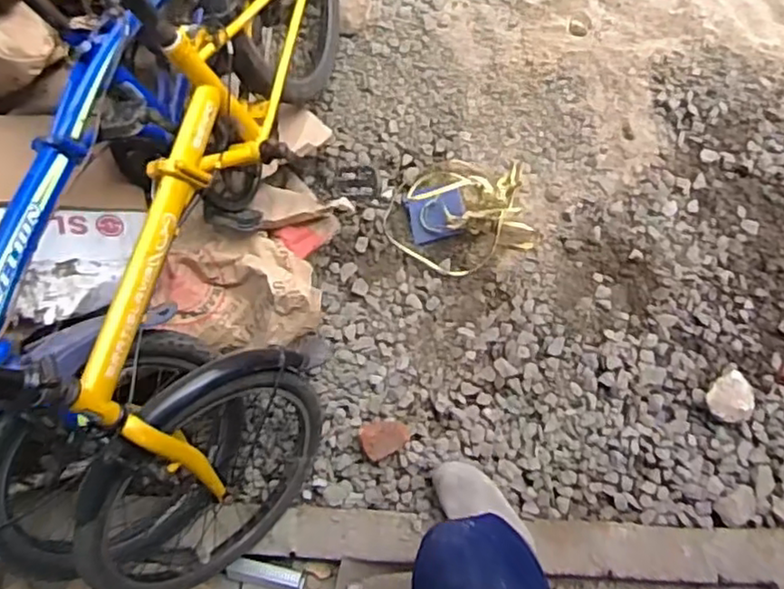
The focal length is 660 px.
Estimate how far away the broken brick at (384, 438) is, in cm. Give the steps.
Edges: (358, 436), (411, 436)
Physical span ≈ 10.5 cm
Span in pixels = 411 - 358 = 53 px
Depth = focal length · physical span / span in pixels = 660 · 10.5 / 53 = 130.8 cm
